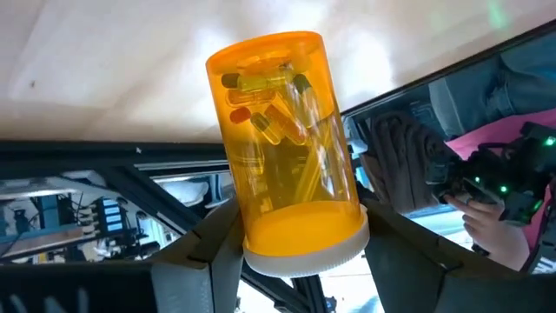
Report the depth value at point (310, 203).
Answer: About 8.2 cm from the camera.
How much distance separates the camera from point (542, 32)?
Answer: Close to 23.8 cm.
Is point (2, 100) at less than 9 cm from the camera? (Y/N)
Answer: N.
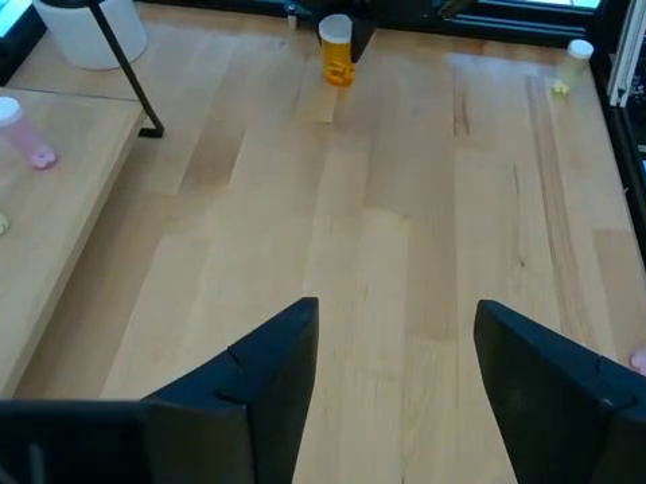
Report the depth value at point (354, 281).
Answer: About 39.9 cm from the camera.
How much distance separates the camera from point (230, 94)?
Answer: Close to 52.5 cm.
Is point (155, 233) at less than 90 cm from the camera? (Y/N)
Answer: Y.
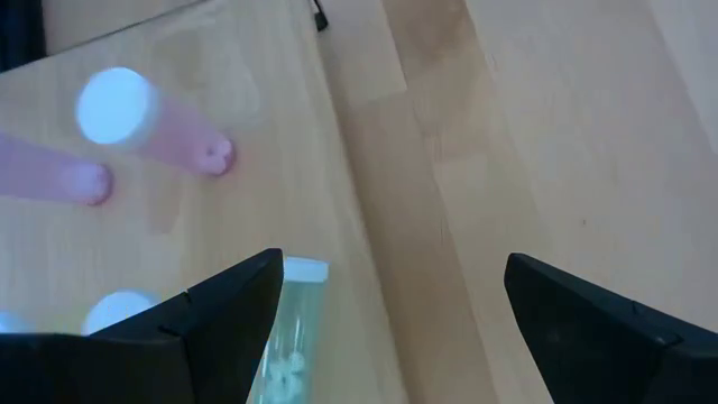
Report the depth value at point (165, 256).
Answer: About 17.4 cm from the camera.
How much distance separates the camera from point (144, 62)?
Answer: Close to 19.1 cm.
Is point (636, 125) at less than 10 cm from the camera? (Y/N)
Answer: N.
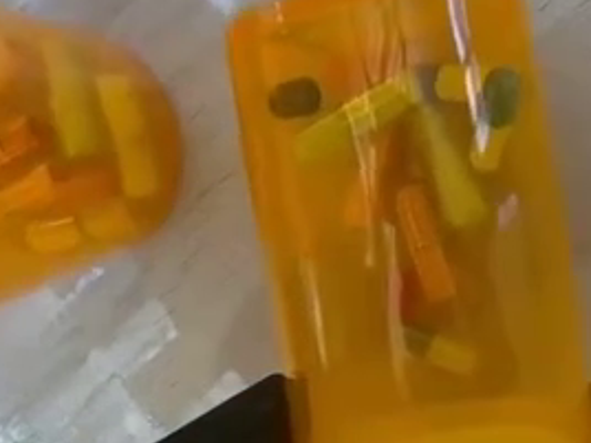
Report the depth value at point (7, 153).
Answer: About 8.6 cm from the camera.
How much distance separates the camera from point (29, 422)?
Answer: Close to 14.1 cm.
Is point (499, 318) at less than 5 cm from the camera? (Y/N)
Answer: N.
